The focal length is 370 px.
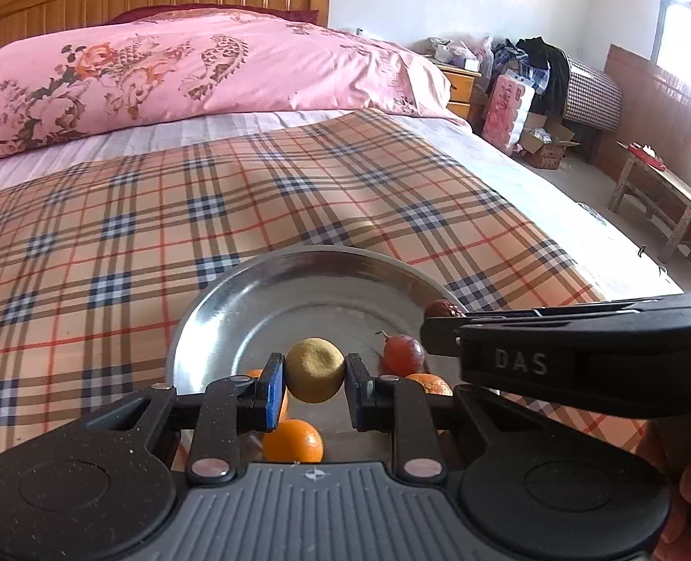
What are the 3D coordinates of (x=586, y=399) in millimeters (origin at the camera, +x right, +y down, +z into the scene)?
(60, 29, 72)

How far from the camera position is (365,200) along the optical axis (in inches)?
14.86

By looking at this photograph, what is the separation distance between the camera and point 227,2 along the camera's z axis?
1.337 metres

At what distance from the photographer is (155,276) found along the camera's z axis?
279 millimetres

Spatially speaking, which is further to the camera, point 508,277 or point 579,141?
point 579,141

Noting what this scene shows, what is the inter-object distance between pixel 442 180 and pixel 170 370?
342 millimetres

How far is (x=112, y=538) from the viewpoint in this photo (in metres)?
0.035

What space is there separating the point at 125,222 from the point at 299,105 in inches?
20.74

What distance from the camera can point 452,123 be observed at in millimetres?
903

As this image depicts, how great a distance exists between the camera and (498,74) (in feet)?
6.513

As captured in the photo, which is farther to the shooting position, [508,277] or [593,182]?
[593,182]

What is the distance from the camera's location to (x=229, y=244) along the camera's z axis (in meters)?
0.325

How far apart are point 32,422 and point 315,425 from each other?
197 mm

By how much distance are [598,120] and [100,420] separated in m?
3.285

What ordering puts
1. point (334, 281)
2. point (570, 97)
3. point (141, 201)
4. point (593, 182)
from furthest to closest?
1. point (593, 182)
2. point (570, 97)
3. point (141, 201)
4. point (334, 281)

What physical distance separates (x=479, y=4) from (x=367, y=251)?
259.3cm

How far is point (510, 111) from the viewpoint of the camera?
1.960m

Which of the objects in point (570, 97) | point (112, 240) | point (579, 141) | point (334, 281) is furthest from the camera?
point (579, 141)

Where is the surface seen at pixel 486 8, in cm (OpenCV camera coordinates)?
(102.5, -188.1, 186.0)

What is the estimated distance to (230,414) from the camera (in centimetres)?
8.0

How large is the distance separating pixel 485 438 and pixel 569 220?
602 millimetres

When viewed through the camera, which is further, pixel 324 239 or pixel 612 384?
pixel 324 239

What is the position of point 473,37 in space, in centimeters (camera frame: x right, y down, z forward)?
(91.5, -166.1, 198.0)
